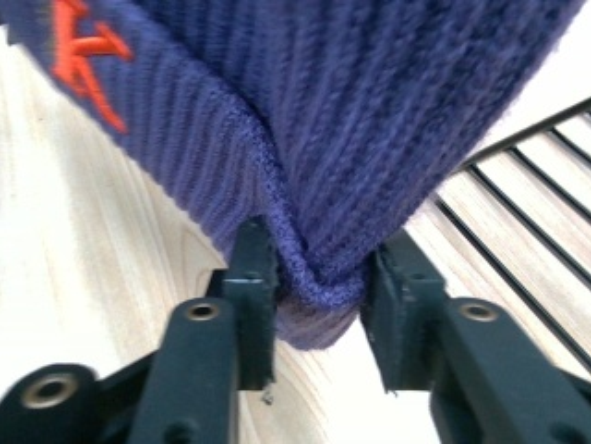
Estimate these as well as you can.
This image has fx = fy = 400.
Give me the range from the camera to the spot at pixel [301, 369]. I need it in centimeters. Approximately 18.1 centimeters
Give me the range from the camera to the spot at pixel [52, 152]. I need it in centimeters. Approximately 25.8 centimeters
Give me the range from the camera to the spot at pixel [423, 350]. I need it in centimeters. Approximately 7.5 centimeters
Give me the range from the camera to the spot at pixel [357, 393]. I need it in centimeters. Approximately 17.5 centimeters
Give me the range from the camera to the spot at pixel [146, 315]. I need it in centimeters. Approximately 19.7 centimeters
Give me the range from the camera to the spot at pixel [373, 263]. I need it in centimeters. Approximately 8.7 centimeters
